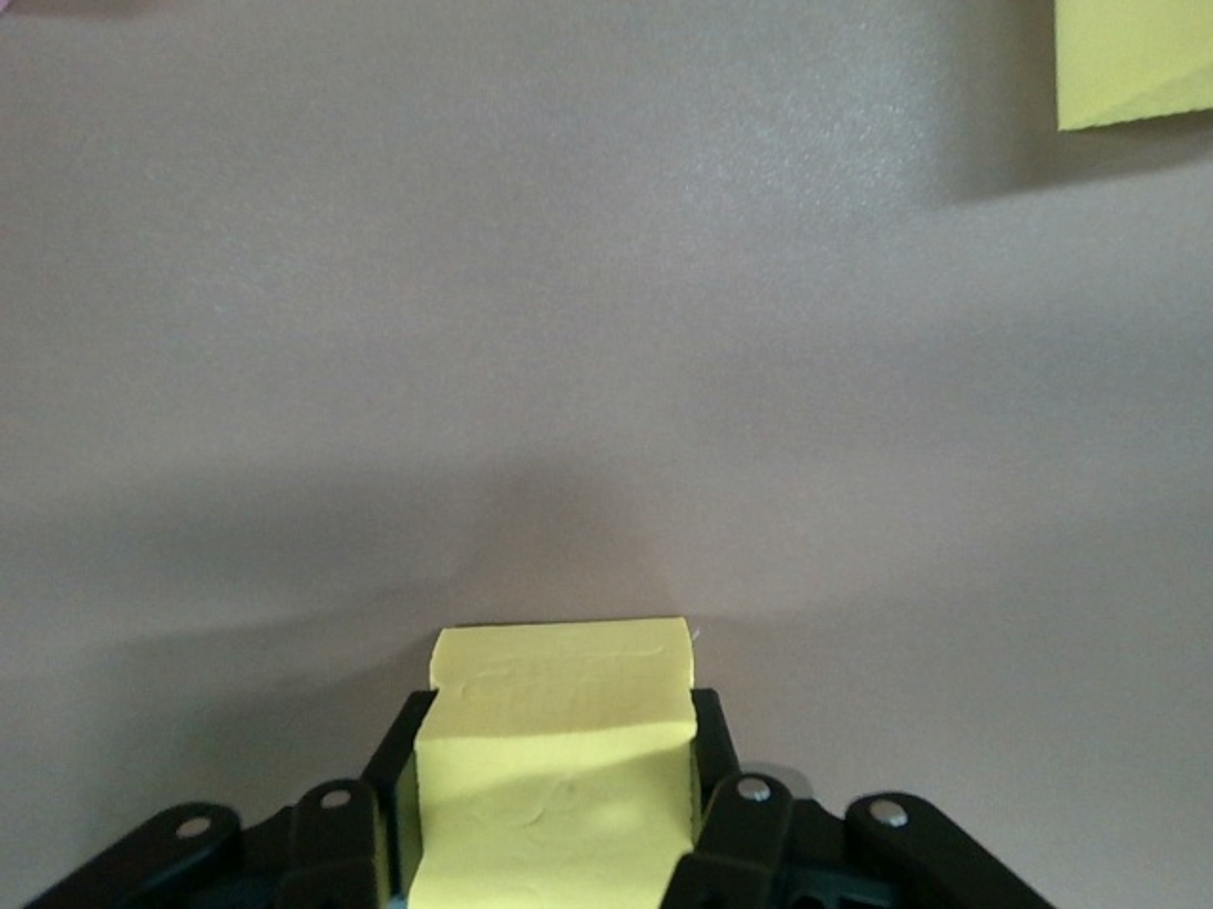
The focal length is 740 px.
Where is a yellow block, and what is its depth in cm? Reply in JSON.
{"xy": [558, 730], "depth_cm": 13.0}
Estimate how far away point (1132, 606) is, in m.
0.19
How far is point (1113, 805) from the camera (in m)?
0.20
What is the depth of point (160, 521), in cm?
18.6
